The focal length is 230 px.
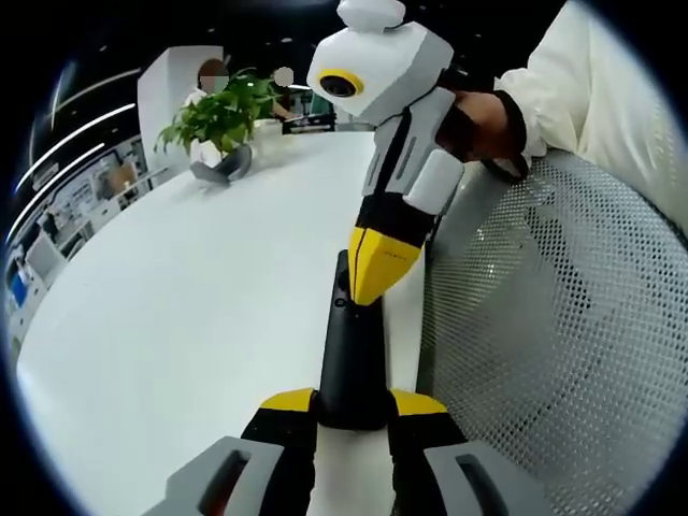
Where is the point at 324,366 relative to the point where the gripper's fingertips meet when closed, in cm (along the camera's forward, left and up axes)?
(0.8, 1.7, -0.5)

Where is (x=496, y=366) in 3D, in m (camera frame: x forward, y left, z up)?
(0.116, -0.089, -0.057)

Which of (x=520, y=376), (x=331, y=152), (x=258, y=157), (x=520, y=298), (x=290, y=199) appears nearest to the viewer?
(x=520, y=376)

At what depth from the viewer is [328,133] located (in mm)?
1176

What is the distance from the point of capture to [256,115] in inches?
17.90

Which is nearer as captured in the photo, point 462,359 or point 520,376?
point 520,376

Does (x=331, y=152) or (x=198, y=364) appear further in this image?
(x=331, y=152)

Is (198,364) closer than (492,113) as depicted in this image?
No

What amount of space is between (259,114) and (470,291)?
0.656 m

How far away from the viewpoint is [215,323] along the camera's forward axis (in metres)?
0.163

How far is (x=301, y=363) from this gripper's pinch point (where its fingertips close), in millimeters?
37

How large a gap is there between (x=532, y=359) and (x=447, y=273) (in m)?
0.111

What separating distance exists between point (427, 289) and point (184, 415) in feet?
0.748

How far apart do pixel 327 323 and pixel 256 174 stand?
501 millimetres

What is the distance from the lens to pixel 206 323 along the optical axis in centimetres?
16.3

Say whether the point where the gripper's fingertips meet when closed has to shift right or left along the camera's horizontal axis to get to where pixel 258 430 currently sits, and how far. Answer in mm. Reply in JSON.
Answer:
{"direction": "left", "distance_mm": 37}

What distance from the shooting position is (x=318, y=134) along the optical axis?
3.770 ft

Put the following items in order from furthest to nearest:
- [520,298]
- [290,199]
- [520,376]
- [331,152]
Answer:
[331,152], [290,199], [520,298], [520,376]

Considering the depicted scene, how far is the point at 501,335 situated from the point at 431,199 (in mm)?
99

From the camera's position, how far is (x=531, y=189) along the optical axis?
0.131m

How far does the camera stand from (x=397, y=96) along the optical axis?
0.326 ft

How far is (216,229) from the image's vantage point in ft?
0.941

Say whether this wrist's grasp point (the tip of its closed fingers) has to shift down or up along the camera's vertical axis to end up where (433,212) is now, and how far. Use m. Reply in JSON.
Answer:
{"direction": "up", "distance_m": 0.081}

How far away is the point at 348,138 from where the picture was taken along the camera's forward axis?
0.951 metres

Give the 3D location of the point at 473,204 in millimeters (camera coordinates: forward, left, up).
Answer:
(193, -115, 69)

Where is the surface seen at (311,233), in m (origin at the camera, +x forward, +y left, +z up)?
(0.263, 0.052, 0.049)
